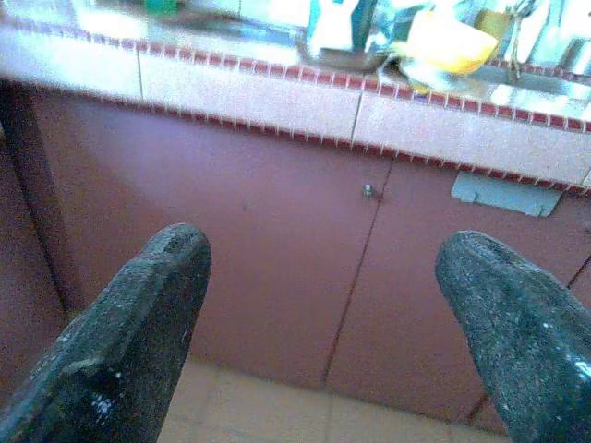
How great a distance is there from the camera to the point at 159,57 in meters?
0.465

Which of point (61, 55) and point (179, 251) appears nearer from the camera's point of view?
point (179, 251)

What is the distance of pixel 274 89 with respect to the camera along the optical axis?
45.8 centimetres

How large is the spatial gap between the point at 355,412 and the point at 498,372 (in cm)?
90.5

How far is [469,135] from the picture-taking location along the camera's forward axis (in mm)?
442

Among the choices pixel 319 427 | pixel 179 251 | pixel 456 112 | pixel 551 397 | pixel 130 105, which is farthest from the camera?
pixel 319 427

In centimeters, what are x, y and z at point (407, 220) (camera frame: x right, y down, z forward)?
(17.1, 0.1, 58.2)

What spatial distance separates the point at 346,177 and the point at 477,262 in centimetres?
48.4

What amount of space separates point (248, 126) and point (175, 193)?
20.3 centimetres

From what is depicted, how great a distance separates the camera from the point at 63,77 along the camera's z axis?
0.505 meters

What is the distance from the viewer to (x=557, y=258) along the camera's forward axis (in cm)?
56.8

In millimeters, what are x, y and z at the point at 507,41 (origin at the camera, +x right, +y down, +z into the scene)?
(478, -408, 846)

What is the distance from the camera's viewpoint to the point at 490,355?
0.253 feet

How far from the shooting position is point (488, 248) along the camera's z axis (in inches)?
3.48

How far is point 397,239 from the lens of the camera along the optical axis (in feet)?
1.987

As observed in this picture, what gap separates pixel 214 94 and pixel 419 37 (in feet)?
0.876

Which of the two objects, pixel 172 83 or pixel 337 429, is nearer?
pixel 172 83

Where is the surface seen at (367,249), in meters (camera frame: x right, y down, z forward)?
(0.118, 0.051, 0.630)

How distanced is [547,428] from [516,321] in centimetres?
1.8

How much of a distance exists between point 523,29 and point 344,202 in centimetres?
60.8

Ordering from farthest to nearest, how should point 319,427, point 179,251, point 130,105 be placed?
point 319,427 > point 130,105 > point 179,251

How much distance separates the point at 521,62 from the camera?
83.1 centimetres

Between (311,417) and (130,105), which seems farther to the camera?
(311,417)
